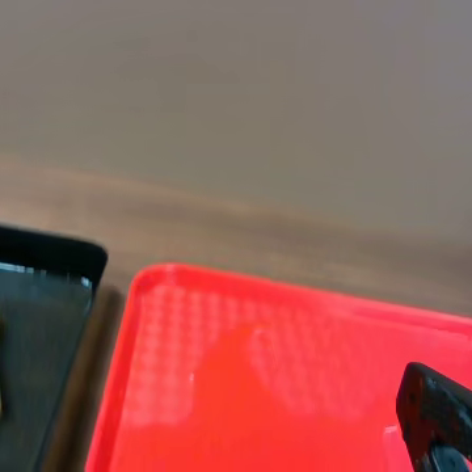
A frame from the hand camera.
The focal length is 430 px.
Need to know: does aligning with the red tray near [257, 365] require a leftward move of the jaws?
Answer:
No.
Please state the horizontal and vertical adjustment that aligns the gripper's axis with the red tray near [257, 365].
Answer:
Right: 5.7 cm and down: 17.2 cm.
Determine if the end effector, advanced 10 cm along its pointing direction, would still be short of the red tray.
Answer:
Yes.
